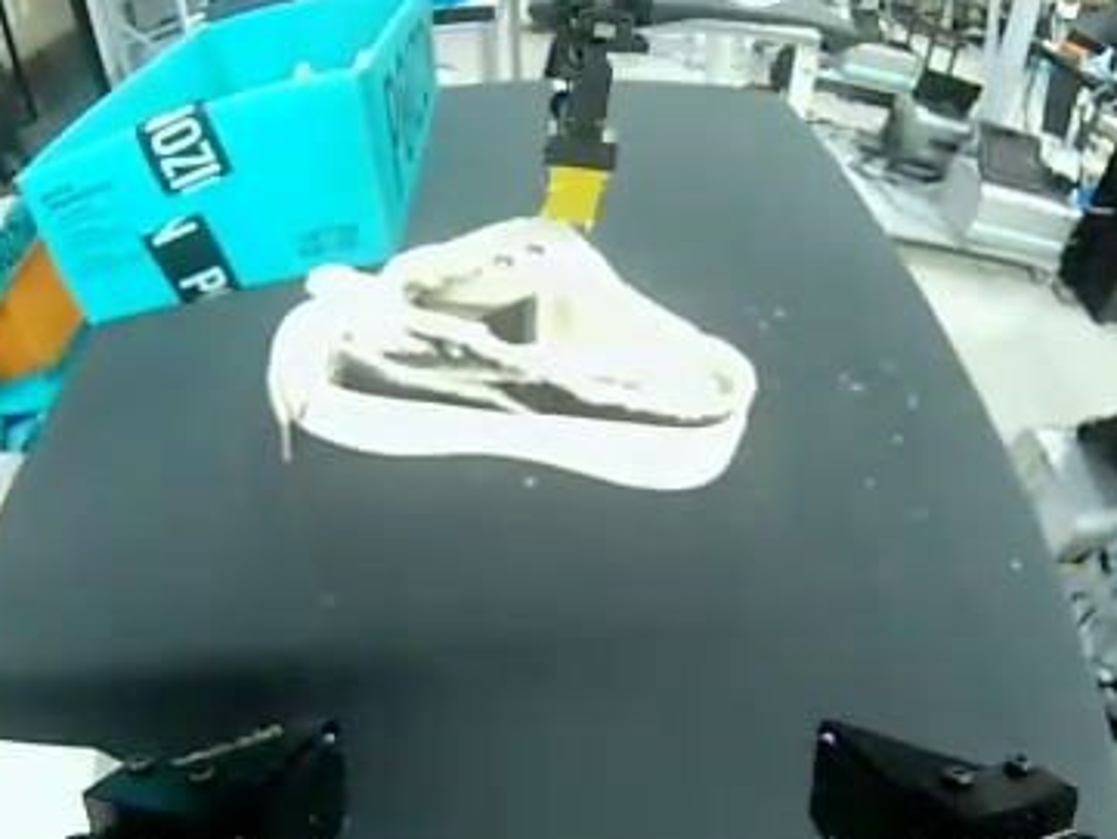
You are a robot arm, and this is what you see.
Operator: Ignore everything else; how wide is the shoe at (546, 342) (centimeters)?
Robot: Something like 12.3 cm.
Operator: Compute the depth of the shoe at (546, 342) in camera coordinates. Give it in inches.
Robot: It's 12.9 in away.
